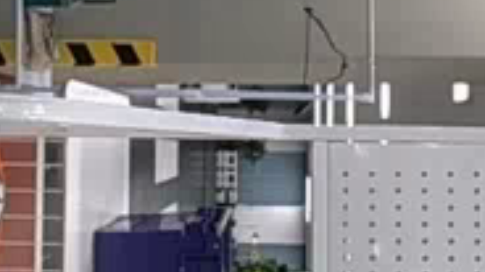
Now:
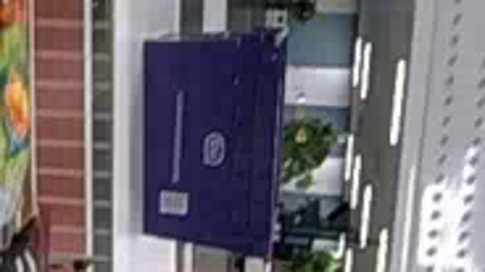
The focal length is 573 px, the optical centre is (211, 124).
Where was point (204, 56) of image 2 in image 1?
[151, 246]
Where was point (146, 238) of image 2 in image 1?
out of view
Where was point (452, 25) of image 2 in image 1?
out of view
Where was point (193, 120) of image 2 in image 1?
out of view
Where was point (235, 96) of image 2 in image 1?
out of view
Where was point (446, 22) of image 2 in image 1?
out of view
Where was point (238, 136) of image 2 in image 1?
out of view
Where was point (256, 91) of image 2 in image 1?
out of view
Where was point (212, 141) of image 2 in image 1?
out of view
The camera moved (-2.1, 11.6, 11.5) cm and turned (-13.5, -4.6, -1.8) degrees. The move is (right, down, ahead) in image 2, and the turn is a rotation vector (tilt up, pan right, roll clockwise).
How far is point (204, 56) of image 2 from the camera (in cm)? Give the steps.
In image 1: (151, 246)
Lens distortion: small
With the camera's turn undone = (151, 246) rotated by (13.5, 4.6, 1.8) degrees = (197, 108)
Disparity in y = 108 - 56 = 52 px
Pixels from centre = 108 - 124 = -16 px
Depth = (focal length * move down - pixels from centre * move ahead) / disparity = (573 * 11.6 - (-16) * 11.5) / 52 = (6646.8 - (-184)) / 52 = 6830.8 / 52 = 131.4 cm
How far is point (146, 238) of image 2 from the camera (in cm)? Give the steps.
In image 1: out of view, so can't triangulate
Estimated depth ≈ 149.9 cm
